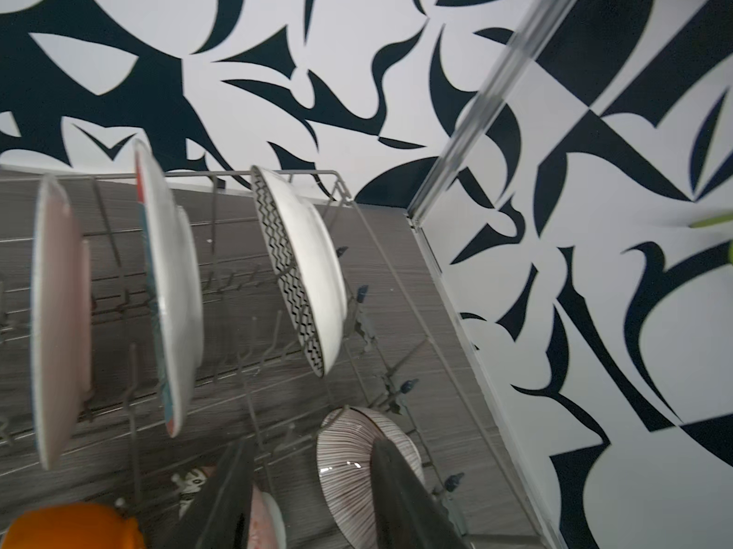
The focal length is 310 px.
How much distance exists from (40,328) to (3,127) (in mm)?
478

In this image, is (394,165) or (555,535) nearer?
(555,535)

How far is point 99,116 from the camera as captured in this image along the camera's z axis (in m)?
0.401

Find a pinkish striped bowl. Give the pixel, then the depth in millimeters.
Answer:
(348,457), 299 millimeters

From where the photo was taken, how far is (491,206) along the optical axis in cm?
57.9

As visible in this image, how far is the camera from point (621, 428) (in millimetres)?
415

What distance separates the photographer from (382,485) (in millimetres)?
82

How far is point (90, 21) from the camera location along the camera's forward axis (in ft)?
1.100

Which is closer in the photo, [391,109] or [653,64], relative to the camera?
[653,64]

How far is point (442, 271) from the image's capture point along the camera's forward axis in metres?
0.680

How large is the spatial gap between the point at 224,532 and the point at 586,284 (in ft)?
1.627

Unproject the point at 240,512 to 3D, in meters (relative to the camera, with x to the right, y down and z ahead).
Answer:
(-0.027, 0.047, 0.062)

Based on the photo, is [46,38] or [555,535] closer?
[46,38]

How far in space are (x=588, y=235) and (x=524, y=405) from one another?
0.811ft

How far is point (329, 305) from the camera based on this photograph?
23.9 centimetres

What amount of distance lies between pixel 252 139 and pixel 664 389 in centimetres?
61.0

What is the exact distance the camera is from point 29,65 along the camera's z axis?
0.338m

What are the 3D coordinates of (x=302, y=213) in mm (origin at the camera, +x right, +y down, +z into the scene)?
(-51, -44, 237)
